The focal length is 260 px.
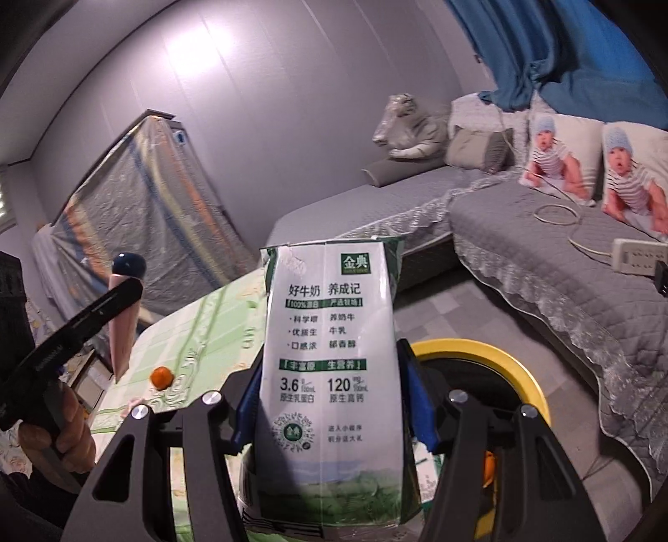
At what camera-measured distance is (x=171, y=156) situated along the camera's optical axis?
1189 millimetres

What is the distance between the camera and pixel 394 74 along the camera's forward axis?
148.3 cm

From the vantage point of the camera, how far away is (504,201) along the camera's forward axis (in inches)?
31.16

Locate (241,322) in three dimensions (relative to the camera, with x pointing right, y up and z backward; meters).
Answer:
(-0.204, -0.085, -0.532)

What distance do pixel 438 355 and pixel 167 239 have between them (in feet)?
5.445

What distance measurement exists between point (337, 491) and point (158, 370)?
1.896ft

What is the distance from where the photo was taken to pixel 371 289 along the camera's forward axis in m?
0.108

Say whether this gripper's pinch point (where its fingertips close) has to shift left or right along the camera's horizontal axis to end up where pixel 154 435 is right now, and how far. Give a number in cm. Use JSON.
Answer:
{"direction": "left", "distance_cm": 5.7}

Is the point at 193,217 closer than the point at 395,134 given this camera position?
Yes

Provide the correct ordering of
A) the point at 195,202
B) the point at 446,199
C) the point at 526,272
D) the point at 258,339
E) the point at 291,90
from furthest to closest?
1. the point at 291,90
2. the point at 195,202
3. the point at 446,199
4. the point at 526,272
5. the point at 258,339

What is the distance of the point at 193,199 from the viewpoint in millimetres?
1328

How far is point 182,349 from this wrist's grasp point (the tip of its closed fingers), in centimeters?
59.4

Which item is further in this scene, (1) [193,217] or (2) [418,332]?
(1) [193,217]

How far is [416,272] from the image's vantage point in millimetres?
1180

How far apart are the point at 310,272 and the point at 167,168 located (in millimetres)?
1629

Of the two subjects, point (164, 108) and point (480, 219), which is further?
point (164, 108)

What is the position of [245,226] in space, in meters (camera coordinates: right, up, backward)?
(-0.708, 0.462, -1.936)

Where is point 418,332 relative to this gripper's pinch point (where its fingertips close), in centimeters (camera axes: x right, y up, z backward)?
(36.5, -17.5, -93.0)

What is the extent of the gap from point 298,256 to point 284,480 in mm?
96

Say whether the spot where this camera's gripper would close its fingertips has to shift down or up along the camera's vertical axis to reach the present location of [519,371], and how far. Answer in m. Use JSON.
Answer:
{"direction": "down", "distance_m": 0.066}

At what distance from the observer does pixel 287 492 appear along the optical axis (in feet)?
0.211

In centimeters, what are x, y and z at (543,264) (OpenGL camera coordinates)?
(55.6, 5.3, -51.3)

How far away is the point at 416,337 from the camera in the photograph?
1.041 metres

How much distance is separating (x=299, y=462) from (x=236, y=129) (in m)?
2.067

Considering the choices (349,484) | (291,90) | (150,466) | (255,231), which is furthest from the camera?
(255,231)

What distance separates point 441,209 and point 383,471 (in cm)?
113.3

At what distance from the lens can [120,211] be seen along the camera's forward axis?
1.228 m
